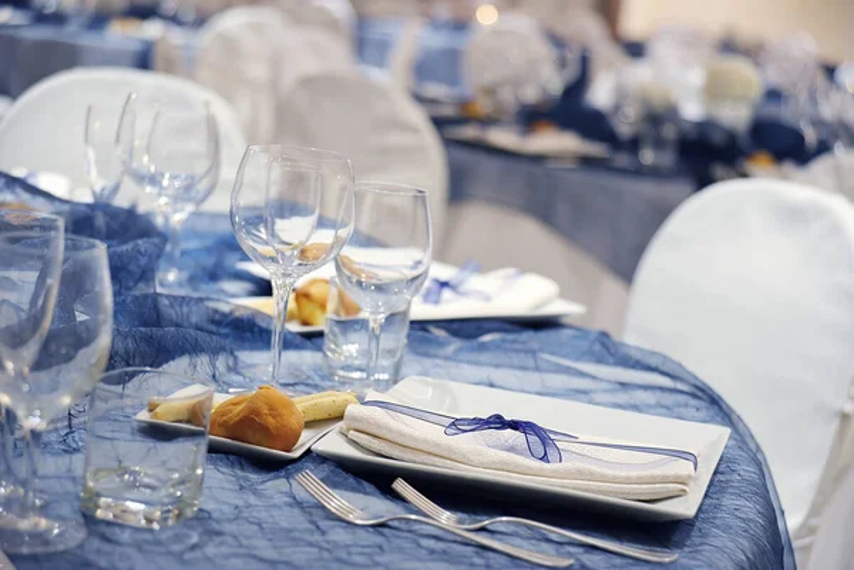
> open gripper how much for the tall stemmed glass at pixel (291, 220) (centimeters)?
approx. 9.2 centimeters
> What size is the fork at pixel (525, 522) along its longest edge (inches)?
approx. 7.9 inches
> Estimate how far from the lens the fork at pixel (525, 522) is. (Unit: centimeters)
approx. 121.5 centimeters
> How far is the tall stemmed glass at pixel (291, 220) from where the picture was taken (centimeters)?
approx. 138.2 centimeters
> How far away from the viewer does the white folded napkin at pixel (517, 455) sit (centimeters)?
approx. 127.0 centimeters
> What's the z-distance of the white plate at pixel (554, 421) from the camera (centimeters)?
approx. 142.2 centimeters
